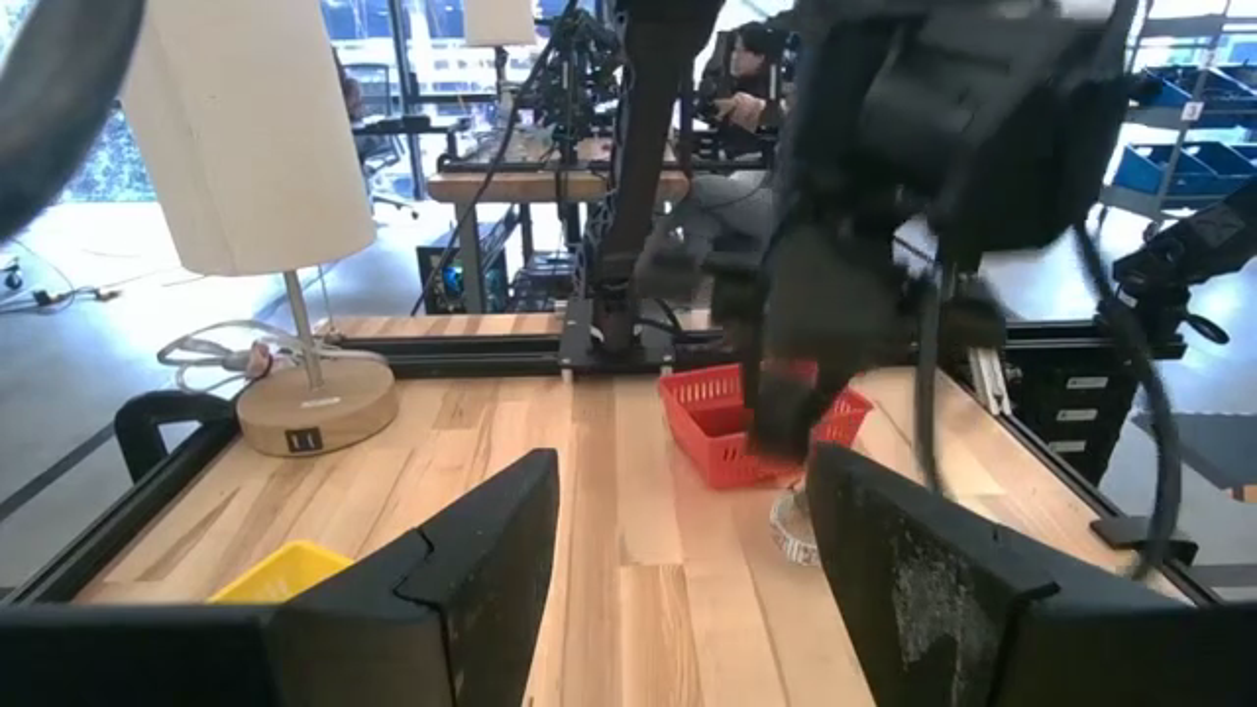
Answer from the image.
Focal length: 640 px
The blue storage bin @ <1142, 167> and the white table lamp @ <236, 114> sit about 4553 millimeters from each other.
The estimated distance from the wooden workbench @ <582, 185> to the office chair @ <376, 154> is 3309 millimeters.
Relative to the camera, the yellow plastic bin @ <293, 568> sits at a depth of 371 millimeters.
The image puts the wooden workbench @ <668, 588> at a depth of 417 millimeters.
